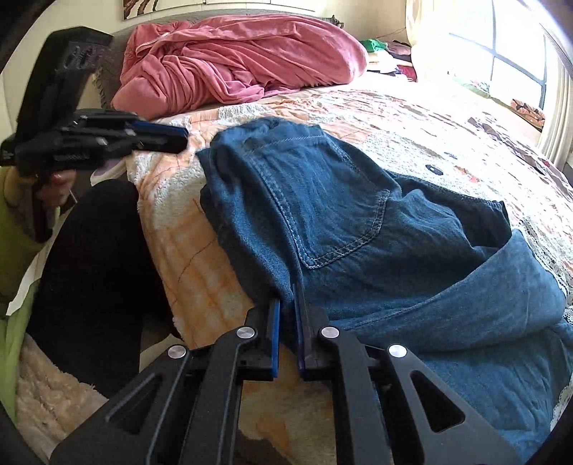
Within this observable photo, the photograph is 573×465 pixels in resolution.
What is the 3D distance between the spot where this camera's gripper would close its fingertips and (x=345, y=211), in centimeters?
7.0

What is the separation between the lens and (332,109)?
464 mm

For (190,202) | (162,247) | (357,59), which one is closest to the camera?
(162,247)

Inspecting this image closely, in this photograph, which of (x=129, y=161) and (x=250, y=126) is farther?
(x=129, y=161)

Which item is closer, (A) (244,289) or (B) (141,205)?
(A) (244,289)

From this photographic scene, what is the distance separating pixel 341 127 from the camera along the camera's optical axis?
1.138 ft

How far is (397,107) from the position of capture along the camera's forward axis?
1.735ft

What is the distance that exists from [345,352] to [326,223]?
9.4 centimetres

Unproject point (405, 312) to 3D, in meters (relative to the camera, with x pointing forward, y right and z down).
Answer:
(0.098, 0.064, 0.041)

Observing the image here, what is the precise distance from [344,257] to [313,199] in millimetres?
45

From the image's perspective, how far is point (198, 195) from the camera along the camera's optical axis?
21.0 cm

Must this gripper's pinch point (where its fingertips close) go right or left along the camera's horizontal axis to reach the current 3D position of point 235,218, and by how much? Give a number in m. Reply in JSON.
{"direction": "left", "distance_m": 0.031}

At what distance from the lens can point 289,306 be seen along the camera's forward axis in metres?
0.101

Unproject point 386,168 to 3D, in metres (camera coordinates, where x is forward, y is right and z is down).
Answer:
(0.251, 0.130, -0.086)

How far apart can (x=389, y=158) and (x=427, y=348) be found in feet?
0.851

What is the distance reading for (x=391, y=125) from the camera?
383 mm

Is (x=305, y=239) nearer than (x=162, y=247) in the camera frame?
Yes

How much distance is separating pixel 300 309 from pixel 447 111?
100.7 centimetres

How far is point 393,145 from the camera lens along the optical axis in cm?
30.2

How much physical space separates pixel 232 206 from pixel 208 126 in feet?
1.048

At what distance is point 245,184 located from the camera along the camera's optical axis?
0.142 metres

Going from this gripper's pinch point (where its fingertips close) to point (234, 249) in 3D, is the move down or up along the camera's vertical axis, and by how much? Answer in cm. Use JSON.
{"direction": "up", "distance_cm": 2.7}

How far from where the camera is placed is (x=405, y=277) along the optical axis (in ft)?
0.384

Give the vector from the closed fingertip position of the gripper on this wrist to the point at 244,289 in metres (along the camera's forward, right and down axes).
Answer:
(0.007, -0.027, -0.002)

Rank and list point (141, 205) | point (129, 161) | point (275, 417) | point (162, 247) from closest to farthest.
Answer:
point (275, 417), point (162, 247), point (141, 205), point (129, 161)

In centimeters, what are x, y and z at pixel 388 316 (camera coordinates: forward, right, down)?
(10.0, 5.4, 4.3)

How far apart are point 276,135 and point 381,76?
5.824ft
